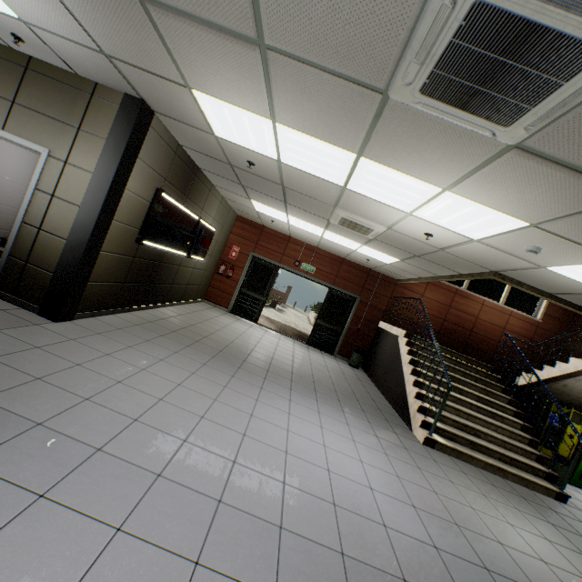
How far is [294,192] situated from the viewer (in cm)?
525

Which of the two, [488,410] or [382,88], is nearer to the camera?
[382,88]

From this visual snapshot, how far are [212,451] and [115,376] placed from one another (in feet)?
4.86

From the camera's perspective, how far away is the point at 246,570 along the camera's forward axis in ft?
5.84

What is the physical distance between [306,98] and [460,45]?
4.40ft

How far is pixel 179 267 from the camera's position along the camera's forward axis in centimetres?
729

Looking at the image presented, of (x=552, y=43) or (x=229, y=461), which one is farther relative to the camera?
(x=229, y=461)

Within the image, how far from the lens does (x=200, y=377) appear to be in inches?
164

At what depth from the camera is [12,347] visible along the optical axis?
10.0 ft

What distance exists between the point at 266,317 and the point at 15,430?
34.7 ft

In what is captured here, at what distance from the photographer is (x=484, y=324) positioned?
10031 millimetres

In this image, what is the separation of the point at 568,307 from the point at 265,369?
5.54m

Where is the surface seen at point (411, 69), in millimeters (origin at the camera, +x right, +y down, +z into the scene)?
(749, -1376, 1809)

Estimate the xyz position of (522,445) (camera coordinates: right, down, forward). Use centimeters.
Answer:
(460, 306, 579)

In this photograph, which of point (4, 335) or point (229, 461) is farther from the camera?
point (4, 335)

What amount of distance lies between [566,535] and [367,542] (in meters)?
3.68

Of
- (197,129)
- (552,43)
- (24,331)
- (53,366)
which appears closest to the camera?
(552,43)

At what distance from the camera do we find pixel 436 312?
10062mm

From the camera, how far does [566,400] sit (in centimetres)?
752

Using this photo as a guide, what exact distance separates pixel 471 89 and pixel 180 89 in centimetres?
299

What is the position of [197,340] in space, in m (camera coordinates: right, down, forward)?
(-1.85, 0.98, 5.78)

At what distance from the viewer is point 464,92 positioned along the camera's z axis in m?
1.81

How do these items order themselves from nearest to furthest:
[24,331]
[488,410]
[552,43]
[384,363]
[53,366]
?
[552,43] → [53,366] → [24,331] → [488,410] → [384,363]
